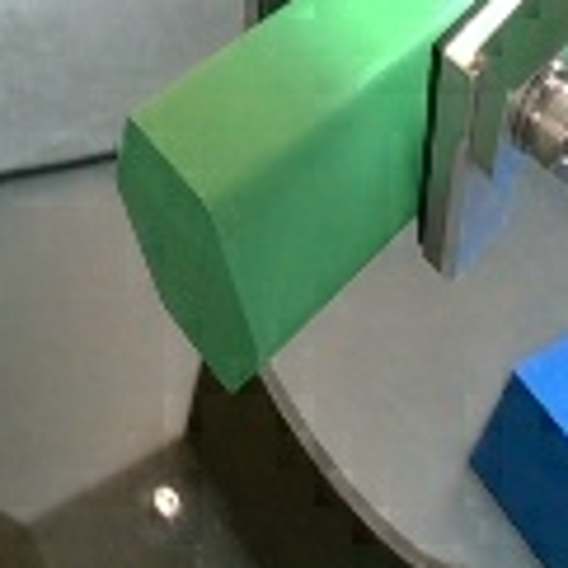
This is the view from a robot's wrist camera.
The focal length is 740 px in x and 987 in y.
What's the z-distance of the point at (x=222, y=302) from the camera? 0.12 m
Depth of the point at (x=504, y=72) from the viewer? 0.12 m
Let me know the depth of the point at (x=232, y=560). 0.28 m
